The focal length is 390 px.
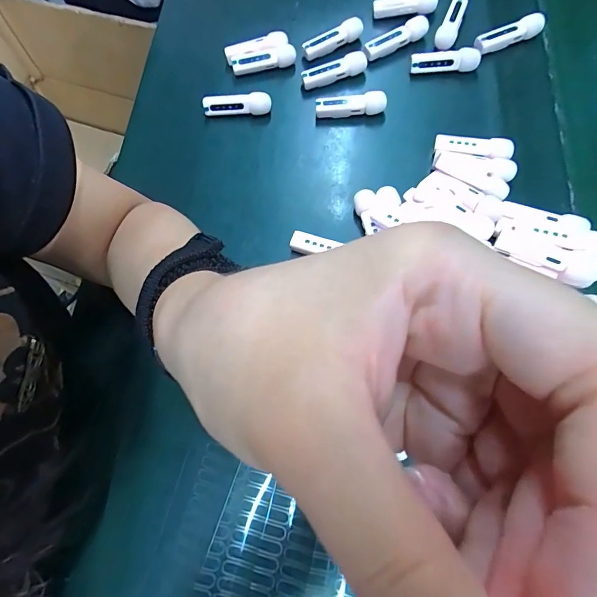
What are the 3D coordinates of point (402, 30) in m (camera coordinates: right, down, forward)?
(0.103, -0.264, 0.369)

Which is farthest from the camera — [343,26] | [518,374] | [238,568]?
[343,26]

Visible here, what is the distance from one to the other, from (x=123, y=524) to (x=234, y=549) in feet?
0.250

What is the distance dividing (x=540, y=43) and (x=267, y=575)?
51.4 centimetres

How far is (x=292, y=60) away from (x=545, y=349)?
15.98 inches

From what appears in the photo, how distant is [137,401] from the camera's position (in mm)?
280

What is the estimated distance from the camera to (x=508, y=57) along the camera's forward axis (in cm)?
37.3

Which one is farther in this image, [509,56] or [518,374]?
[509,56]

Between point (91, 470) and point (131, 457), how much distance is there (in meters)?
0.026

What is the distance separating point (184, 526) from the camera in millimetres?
269

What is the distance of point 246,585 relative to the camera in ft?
0.838

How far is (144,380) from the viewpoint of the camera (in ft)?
0.914

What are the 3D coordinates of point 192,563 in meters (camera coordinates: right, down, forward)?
(-0.068, 0.169, 0.259)

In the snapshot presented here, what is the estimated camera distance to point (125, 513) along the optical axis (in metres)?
0.269

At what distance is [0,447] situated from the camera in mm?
204

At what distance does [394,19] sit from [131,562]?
1.727 feet

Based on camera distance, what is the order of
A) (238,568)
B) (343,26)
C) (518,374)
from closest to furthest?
(518,374) → (238,568) → (343,26)

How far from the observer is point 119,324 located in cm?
26.9

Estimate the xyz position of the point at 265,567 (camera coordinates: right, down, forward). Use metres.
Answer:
(-0.021, 0.170, 0.258)

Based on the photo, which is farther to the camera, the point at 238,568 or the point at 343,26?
the point at 343,26

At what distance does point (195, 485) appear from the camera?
277mm

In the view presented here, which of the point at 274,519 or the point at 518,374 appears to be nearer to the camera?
the point at 518,374

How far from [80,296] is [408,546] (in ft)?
0.842
